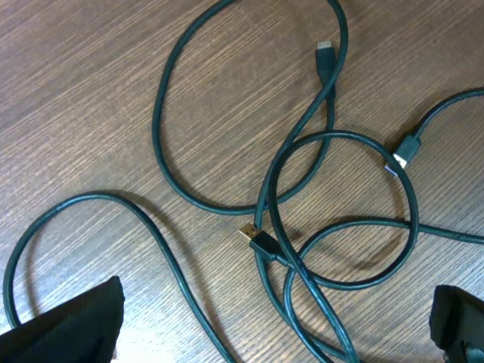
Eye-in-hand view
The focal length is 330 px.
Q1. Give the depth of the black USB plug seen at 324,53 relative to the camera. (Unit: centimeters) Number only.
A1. 25.2

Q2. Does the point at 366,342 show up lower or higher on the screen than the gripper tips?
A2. lower

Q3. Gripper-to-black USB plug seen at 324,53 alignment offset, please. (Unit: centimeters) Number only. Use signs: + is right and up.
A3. (3.1, 5.6)

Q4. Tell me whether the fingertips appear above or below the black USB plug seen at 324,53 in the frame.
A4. below

